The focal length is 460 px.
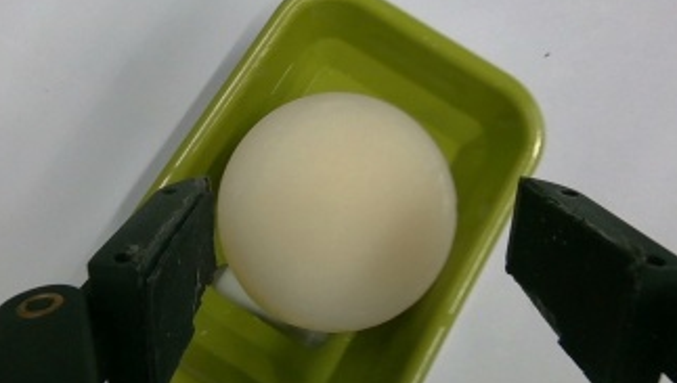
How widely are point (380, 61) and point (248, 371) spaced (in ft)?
0.369

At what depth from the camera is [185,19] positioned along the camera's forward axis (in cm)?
17.1

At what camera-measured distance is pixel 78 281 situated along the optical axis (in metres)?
0.153

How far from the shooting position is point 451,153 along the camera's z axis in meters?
0.165

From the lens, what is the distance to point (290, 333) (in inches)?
6.00

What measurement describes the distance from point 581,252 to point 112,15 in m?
0.175

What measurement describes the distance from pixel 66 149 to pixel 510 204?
15.2 centimetres

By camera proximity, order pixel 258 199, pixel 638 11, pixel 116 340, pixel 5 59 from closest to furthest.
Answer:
pixel 116 340 < pixel 258 199 < pixel 5 59 < pixel 638 11

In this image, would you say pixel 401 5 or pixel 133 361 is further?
pixel 401 5

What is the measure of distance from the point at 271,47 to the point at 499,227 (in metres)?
0.088

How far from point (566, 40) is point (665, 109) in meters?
0.048

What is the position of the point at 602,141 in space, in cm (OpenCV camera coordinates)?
(10.4, -2.0, 18.2)

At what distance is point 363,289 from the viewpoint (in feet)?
0.396

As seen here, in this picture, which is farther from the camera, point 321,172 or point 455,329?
point 455,329

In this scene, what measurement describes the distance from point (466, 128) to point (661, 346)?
102 millimetres

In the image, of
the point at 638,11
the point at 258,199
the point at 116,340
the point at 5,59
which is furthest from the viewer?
the point at 638,11

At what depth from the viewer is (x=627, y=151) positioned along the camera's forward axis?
0.182 m

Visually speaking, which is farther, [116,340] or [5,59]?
[5,59]

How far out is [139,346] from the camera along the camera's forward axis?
0.221 feet

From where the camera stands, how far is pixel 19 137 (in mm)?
158

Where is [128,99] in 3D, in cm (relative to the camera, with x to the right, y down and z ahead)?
(-7.8, -3.4, 16.5)

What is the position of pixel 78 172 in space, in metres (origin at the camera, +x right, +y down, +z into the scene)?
(-0.093, -0.007, 0.159)

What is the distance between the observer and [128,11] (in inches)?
6.67
